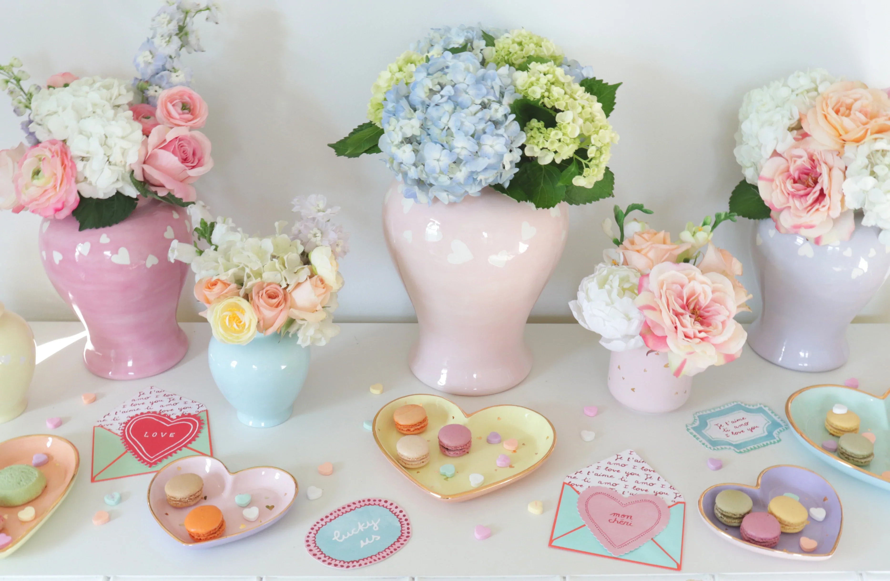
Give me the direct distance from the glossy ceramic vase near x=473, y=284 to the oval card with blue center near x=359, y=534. 13.1 inches
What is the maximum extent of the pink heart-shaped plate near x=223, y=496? 6.6 inches
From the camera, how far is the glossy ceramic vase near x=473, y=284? 47.0 inches
